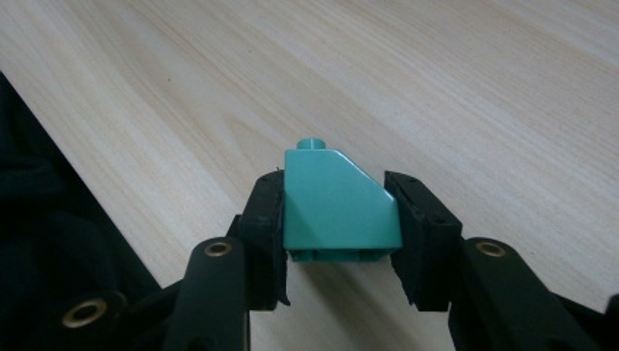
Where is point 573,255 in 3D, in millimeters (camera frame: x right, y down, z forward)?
(92, 27, 109)

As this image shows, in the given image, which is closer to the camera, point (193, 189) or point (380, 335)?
point (380, 335)

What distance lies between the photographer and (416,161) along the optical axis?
0.417ft

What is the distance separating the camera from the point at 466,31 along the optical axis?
0.144 m

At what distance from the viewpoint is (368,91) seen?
0.140 meters

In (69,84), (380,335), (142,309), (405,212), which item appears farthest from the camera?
(69,84)

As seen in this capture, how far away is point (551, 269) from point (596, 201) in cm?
3.1

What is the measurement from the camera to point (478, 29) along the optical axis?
143 mm

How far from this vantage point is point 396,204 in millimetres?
88

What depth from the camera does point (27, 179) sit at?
0.670 ft

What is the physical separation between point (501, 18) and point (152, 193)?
17.5 centimetres

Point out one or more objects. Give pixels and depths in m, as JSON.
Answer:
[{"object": "teal sloped block", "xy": [332, 205], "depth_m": 0.088}]

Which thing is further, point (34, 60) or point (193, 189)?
point (34, 60)

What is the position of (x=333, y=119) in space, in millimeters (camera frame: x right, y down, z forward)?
(11, -25, 138)

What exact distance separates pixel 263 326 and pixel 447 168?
9.2 centimetres

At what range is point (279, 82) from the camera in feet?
0.482

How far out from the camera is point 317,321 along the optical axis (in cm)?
11.3
